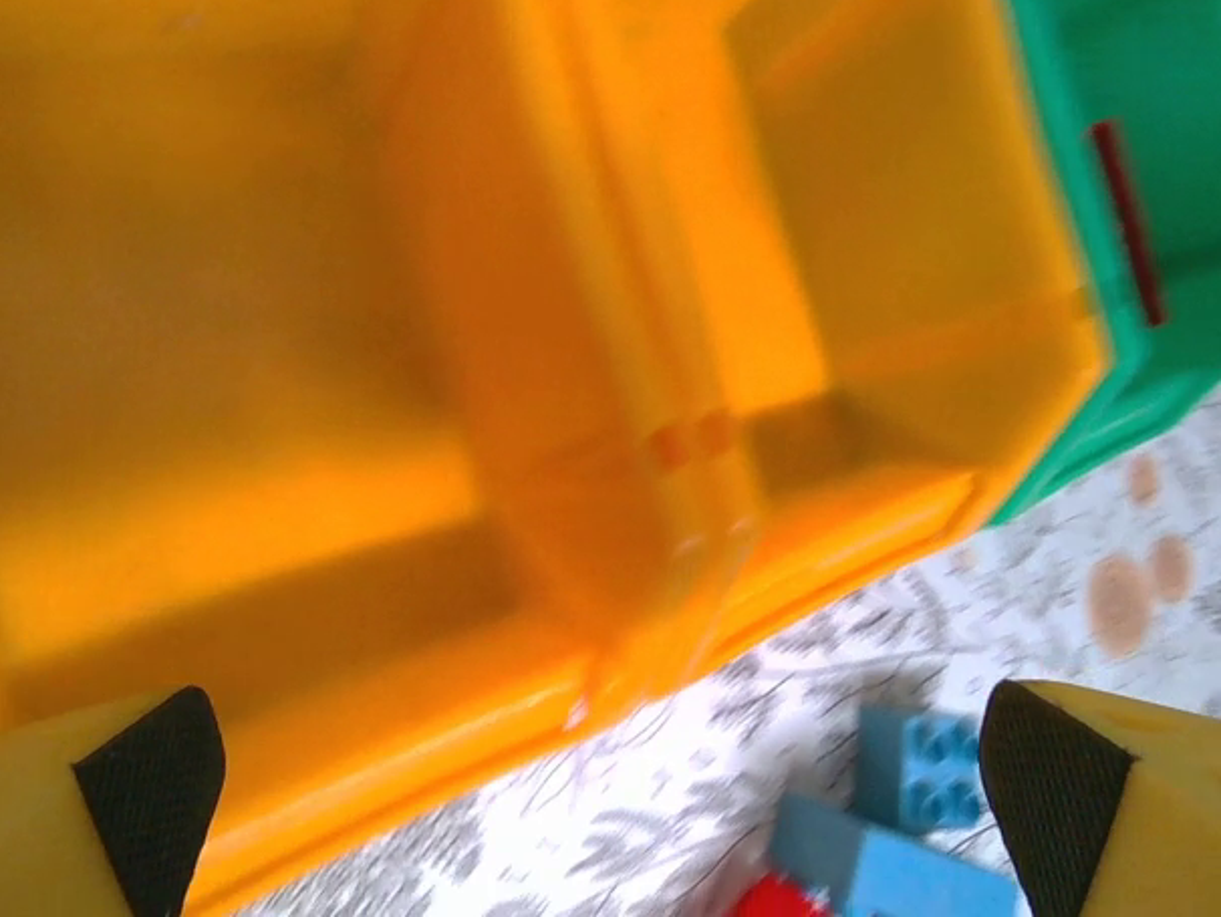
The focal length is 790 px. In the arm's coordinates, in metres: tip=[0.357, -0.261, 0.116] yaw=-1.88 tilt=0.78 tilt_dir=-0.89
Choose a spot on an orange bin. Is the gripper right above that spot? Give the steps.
Orange bin: at (412, 311)
Spot straight below the gripper: (433, 666)
Offset right in the picture ~ 0.000 m
Offset up in the picture ~ 0.080 m
Picture right, in the arm's axes = (cos(yaw), sin(yaw)) = (cos(-1.88), sin(-1.88)) = (-0.304, -0.953)
Picture up, in the arm's axes = (-sin(yaw), cos(yaw)) = (0.953, -0.304)
Move = offset right * picture right + offset up * picture up = 0.000 * (-0.304, -0.953) + 0.080 * (0.953, -0.304) = (0.076, -0.024) m
New position = tip + move = (0.357, -0.261) + (0.076, -0.024) = (0.433, -0.285) m
Distance to move = sqrt(0.076**2 + (-0.024)**2) = 0.080 m
Lined up (within 0.02 m)? 0.080 >= 0.02, so no
